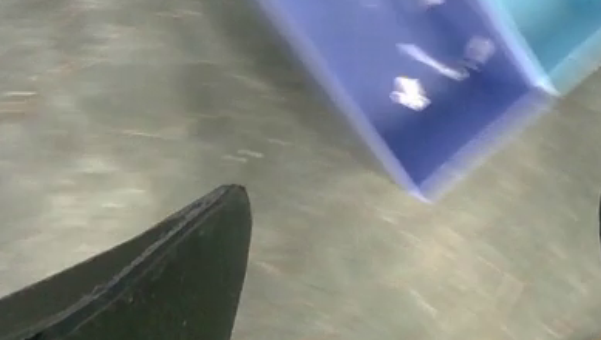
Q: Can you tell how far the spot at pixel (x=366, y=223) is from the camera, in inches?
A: 13.6 in, roughly.
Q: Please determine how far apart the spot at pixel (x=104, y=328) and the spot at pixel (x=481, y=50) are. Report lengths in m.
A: Roughly 0.254 m in a straight line.
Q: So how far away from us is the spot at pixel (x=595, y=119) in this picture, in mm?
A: 358 mm, roughly.
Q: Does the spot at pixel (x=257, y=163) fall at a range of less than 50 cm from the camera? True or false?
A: True
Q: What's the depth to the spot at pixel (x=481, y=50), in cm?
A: It's 30.6 cm away.
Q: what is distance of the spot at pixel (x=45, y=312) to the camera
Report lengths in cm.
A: Somewhere near 8.8 cm.
